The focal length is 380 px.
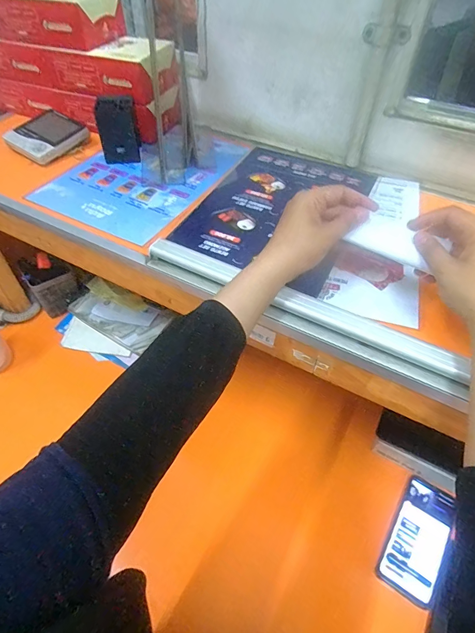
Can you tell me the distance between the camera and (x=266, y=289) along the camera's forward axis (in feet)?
1.248

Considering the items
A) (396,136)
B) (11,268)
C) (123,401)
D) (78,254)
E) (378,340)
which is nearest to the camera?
(123,401)

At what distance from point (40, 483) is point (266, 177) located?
0.498 m

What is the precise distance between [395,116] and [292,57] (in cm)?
17.9

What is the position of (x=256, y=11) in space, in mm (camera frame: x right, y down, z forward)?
(28, -449, 563)

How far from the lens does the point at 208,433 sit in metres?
0.666

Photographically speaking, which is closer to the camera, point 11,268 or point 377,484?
point 377,484

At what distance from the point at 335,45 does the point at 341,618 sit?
0.810 metres

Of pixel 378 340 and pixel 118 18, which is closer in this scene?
pixel 378 340

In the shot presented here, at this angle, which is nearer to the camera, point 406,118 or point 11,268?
point 406,118

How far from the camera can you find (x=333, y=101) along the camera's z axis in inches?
23.28

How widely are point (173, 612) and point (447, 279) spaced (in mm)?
561

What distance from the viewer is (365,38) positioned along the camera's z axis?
51.2 cm

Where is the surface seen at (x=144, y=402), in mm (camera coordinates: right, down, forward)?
(-82, 76, 336)

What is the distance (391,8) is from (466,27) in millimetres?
498

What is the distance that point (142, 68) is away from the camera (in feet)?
1.892

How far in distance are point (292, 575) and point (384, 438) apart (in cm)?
27.2

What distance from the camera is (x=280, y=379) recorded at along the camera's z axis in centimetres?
73.3

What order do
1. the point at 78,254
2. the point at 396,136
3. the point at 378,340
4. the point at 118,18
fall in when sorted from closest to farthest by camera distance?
the point at 378,340
the point at 78,254
the point at 396,136
the point at 118,18

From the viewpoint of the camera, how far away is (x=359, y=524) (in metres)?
0.616

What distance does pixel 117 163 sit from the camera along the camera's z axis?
0.618 metres

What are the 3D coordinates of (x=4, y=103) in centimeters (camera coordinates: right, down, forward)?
(-44.4, -40.6, 72.7)

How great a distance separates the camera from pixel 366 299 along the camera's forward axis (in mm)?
434
